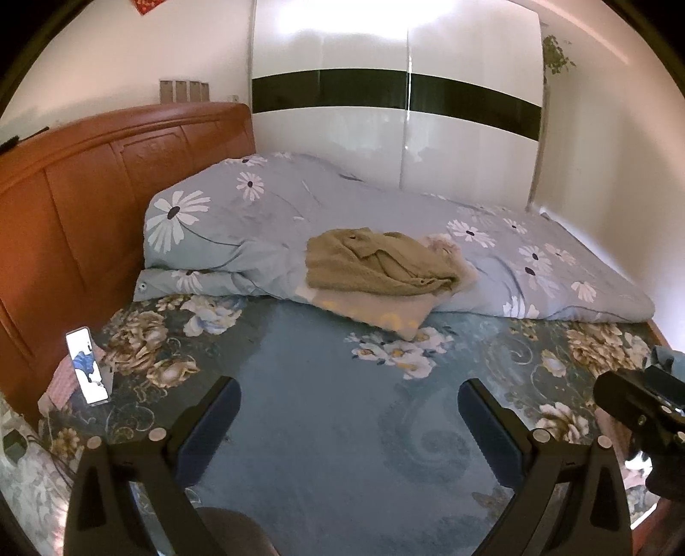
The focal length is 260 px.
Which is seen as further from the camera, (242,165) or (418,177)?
(418,177)

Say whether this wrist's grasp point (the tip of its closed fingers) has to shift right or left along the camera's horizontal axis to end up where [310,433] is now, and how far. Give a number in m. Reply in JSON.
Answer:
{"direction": "left", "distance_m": 0.057}

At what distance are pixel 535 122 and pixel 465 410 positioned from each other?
210.8cm

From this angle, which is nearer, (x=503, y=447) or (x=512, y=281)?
(x=503, y=447)

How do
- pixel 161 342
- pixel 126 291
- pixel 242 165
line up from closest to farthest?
pixel 161 342 → pixel 126 291 → pixel 242 165

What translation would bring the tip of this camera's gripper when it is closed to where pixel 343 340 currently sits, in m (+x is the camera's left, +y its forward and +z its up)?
(0.006, 0.423, -0.052)

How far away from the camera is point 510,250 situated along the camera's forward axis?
847 mm

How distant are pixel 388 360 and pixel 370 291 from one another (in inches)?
6.41

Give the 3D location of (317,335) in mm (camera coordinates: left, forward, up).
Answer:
(60, 562, -78)

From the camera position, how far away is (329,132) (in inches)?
58.48

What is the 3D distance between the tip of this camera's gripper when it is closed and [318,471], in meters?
0.296

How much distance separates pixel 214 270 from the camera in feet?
2.113

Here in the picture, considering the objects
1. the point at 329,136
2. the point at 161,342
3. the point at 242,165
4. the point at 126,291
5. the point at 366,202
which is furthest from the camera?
the point at 329,136

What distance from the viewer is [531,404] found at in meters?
0.390

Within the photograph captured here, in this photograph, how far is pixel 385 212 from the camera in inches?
43.59

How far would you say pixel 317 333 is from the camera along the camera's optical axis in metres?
0.567

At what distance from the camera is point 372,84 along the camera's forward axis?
125.4 centimetres

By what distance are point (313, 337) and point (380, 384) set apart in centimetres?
18.0

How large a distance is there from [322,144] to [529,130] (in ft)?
4.878

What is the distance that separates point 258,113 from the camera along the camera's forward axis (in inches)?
55.77

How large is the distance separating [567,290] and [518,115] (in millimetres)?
1447

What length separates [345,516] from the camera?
269mm

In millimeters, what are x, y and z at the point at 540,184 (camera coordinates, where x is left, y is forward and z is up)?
(-2474, 2446, 1458)

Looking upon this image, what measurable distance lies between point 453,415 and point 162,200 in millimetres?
895

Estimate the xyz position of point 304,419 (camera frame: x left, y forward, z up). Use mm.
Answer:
(68, 401, -199)

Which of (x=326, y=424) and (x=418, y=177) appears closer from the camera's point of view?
(x=326, y=424)

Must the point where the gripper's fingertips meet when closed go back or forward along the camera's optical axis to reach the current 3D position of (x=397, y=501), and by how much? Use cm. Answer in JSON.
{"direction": "forward", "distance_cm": 15.5}
